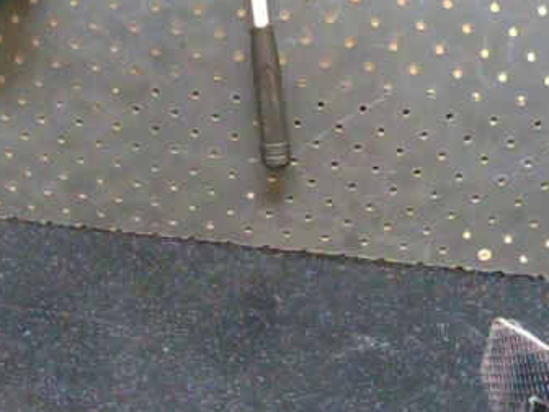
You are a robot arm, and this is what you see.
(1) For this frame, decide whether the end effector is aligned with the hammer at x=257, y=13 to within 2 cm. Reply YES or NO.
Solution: YES
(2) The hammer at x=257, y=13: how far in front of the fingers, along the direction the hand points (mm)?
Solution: approx. 230 mm
